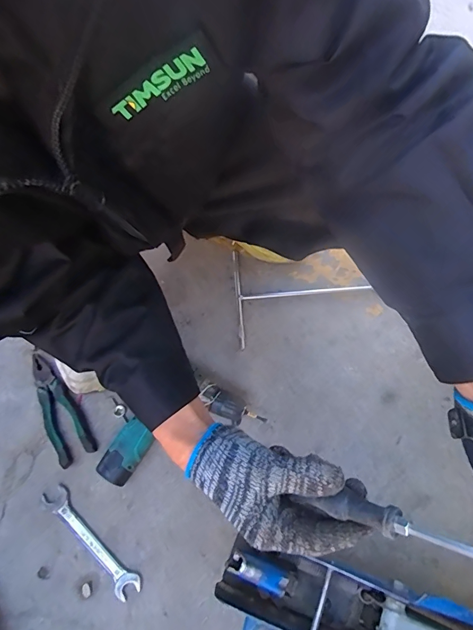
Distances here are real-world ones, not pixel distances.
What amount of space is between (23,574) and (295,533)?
1.516 feet

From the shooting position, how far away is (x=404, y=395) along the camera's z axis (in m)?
0.619

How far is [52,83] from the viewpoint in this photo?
16.5 centimetres

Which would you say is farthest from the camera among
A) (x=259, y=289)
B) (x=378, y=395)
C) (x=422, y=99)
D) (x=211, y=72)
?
(x=259, y=289)

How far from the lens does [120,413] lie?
0.638 metres

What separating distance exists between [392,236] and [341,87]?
0.103 metres

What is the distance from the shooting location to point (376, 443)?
0.583 metres

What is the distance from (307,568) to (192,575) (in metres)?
0.180

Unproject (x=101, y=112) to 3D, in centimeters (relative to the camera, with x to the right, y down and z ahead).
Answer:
(-7.6, -11.5, 23.0)

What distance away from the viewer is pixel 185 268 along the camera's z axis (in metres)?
0.722

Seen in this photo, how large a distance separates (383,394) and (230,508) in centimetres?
39.5

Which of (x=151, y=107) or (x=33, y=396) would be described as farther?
(x=33, y=396)

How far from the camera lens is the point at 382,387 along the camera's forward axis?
625 millimetres

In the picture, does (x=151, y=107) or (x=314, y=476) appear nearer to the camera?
(x=151, y=107)

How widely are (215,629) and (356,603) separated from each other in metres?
0.189

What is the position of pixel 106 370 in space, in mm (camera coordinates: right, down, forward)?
(-122, 53, 375)

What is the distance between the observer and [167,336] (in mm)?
398

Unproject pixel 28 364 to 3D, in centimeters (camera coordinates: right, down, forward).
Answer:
(-35.7, 8.6, 68.6)

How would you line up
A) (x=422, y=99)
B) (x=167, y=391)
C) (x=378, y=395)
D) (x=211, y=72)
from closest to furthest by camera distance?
(x=211, y=72), (x=422, y=99), (x=167, y=391), (x=378, y=395)

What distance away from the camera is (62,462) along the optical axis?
597 millimetres

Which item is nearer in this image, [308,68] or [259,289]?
[308,68]

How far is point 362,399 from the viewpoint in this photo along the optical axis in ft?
2.024
